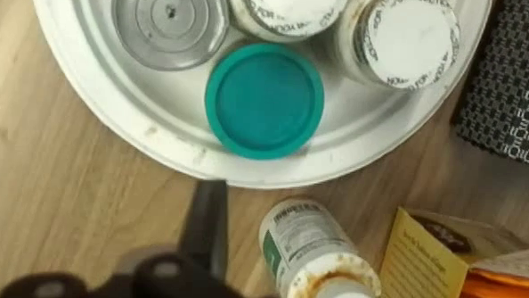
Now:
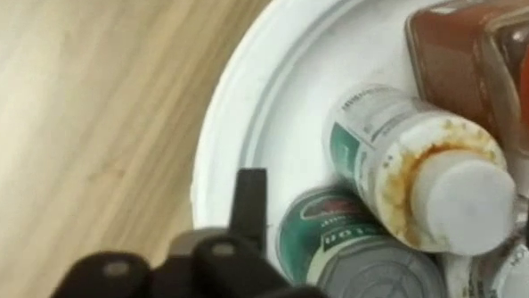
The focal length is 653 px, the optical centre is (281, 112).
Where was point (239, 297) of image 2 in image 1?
on the gripper
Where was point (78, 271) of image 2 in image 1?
on the gripper
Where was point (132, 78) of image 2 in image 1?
out of view
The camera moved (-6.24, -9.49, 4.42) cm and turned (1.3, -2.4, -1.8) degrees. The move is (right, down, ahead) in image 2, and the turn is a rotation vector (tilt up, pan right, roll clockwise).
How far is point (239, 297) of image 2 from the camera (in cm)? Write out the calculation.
Match in image 1: it moves with the camera, so can't triangulate
Depth ≈ 10.2 cm
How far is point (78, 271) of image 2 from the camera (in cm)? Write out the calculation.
Match in image 1: it moves with the camera, so can't triangulate
Depth ≈ 11.3 cm
